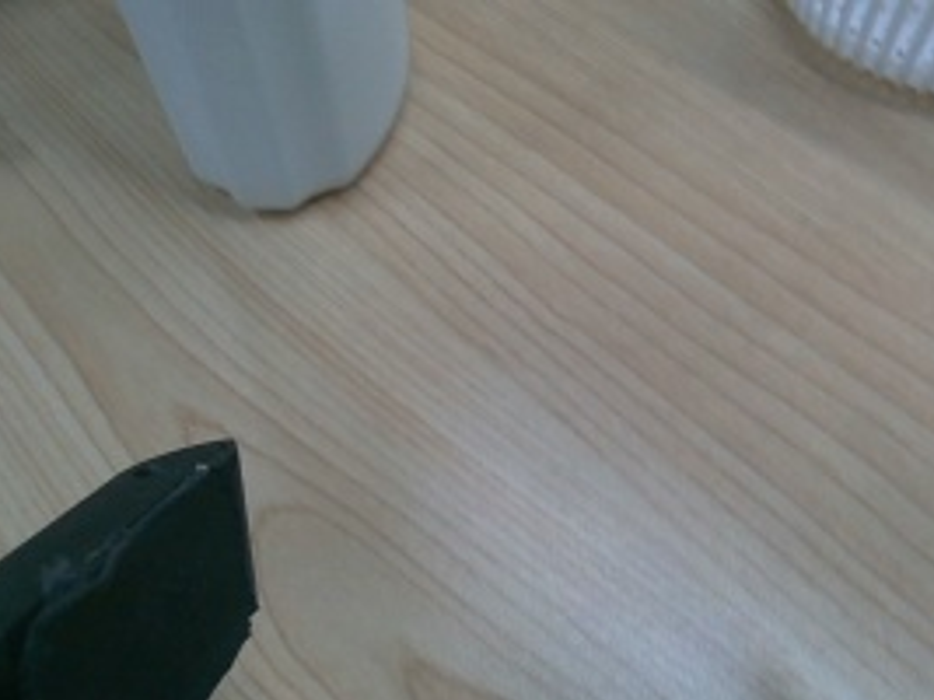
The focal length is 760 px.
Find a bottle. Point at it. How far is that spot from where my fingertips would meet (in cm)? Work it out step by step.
Where the fingertips would meet: at (615, 463), depth ≈ 11.2 cm
Bottle: at (274, 89), depth ≈ 16.1 cm
Ahead = object depth − fingertip depth = 16.1 − 11.2 = 4.9 cm
Right of the fingertips ≈ -6.8 cm
Down from the fingertips ≈ -7.7 cm
Straight-line distance = √(ahead² + right² + down²) = √(4.9² + (-6.8)² + (-7.7)²) = 11.4 cm
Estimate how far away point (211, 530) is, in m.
0.07
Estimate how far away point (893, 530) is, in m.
0.15
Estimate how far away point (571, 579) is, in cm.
14.2
